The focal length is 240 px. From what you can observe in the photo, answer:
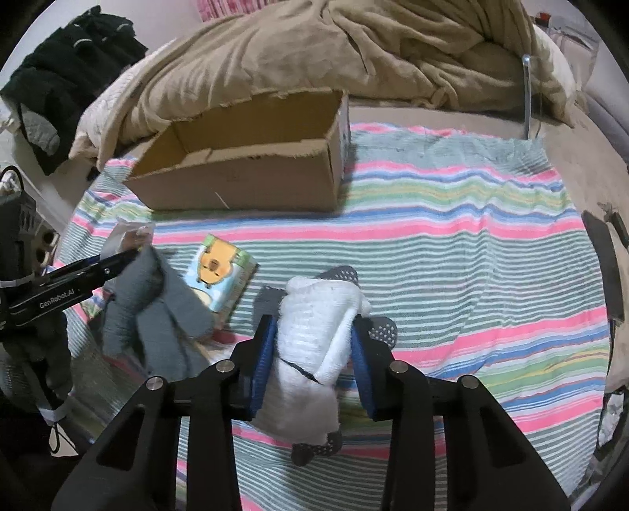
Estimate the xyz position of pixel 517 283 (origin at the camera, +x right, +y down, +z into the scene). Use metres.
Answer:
(0.167, 0.021, 0.143)

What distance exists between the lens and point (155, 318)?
14.7 cm

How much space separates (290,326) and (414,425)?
0.073 m

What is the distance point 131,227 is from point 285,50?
0.384m

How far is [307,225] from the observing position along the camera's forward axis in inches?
7.98

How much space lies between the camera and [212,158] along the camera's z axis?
295 mm

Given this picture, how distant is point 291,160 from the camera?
0.158m

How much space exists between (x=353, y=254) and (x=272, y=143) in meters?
0.190

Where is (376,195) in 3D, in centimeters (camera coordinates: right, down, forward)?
(5.7, -5.4, 20.2)

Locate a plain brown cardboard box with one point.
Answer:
(244, 184)

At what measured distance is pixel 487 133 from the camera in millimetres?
285

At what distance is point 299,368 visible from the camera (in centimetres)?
9.9

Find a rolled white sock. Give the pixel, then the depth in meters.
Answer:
(314, 334), 0.105 meters

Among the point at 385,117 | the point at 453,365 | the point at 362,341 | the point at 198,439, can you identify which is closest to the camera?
the point at 198,439

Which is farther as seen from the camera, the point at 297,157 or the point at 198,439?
the point at 297,157

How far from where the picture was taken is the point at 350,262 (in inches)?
7.02

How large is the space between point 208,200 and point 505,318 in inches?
11.16

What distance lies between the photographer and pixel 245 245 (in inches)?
8.11

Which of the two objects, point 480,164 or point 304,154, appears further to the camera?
point 480,164
